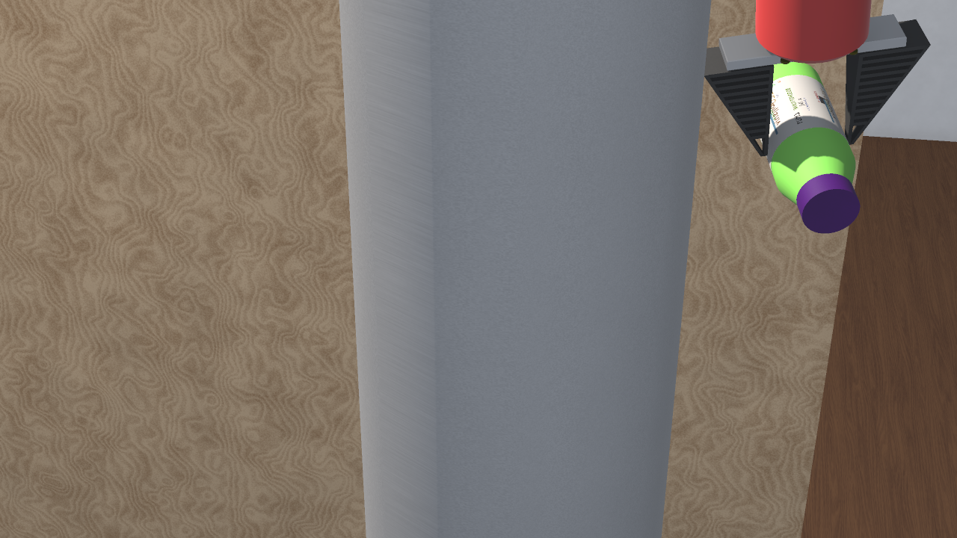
**Question:** What's the range from the camera to the bottle at pixel (810,150), in m?
**Answer:** 0.678 meters, roughly.

**Question:** What's the range from the camera to the surface at (347,140), in m?
**Answer:** 0.268 meters, roughly.

**Question:** What's the range from the camera to the surface at (626,41), in m?
**Answer:** 0.231 meters, roughly.

**Question:** What's the range from the camera to the surface at (484,205), in m?
**Answer:** 0.243 meters, roughly.

**Question:** What's the range from the camera to the surface at (335,435), in m?
**Answer:** 1.021 meters, roughly.

**Question:** What's the range from the camera to the surface at (676,8), in m?
**Answer:** 0.235 meters, roughly.

**Question:** Does the surface at (462,285) sit beyond the 0.2 meters mark from the camera? Write 1 for yes and 0 for no.
**Answer:** 1

